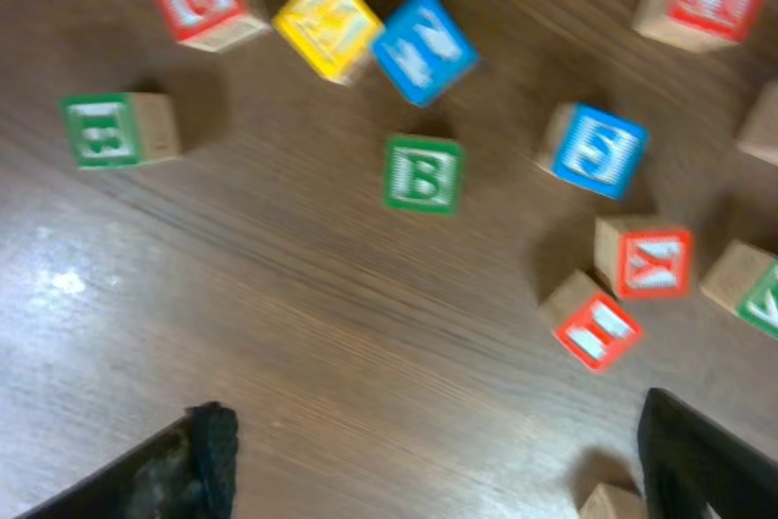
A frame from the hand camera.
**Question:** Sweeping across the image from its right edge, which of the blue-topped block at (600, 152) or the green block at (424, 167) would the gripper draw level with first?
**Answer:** the blue-topped block

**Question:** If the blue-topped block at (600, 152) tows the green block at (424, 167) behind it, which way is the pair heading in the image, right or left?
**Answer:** right

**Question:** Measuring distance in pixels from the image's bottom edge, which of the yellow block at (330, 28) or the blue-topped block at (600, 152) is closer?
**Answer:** the blue-topped block

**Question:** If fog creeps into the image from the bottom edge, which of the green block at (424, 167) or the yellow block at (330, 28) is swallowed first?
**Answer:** the green block

